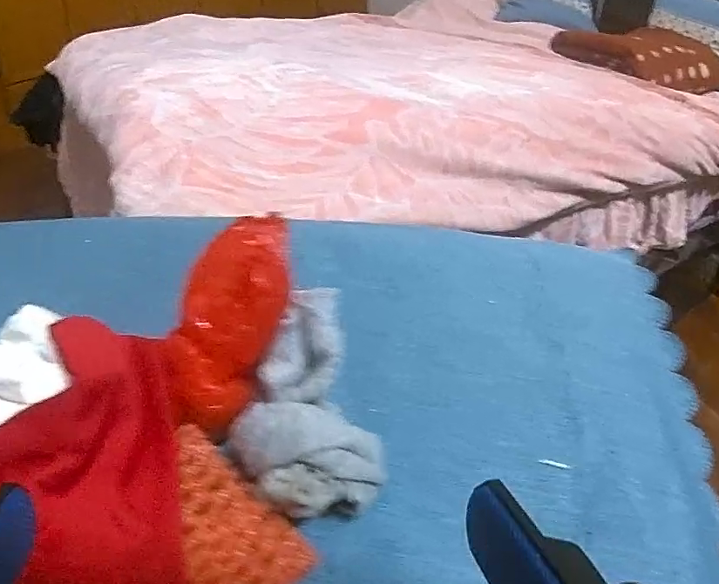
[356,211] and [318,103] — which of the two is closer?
[356,211]

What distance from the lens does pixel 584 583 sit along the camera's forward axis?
0.240ft

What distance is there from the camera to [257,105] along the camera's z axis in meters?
0.552

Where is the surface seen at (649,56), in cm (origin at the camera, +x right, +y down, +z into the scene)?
(80.6, -63.4, 118.2)

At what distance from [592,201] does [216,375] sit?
0.683 m

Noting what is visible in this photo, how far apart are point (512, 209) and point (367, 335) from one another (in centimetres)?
40.6

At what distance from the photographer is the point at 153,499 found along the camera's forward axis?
15.2 centimetres

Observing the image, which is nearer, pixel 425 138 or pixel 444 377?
pixel 444 377

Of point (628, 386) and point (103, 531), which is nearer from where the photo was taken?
point (103, 531)

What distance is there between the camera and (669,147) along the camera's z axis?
2.665 feet

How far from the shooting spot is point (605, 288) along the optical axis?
1.036 ft

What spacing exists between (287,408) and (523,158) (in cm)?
55.8

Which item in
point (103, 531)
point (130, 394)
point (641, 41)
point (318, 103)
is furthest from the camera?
point (641, 41)

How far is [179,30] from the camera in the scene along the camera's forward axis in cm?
142.0

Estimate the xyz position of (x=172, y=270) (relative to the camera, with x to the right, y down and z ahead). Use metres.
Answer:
(-0.113, -0.014, 0.313)

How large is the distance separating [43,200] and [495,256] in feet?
6.438

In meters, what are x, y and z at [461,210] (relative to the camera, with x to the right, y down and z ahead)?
(0.112, -0.088, 0.569)

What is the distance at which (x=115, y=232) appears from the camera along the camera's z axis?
0.361 meters

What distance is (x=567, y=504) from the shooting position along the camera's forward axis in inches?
7.20

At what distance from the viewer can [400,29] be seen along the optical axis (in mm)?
1529

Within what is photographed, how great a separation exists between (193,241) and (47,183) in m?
2.041

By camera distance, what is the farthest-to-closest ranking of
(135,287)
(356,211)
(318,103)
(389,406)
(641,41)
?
(641,41) > (318,103) > (356,211) > (135,287) > (389,406)

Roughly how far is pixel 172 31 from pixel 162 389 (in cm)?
156.7
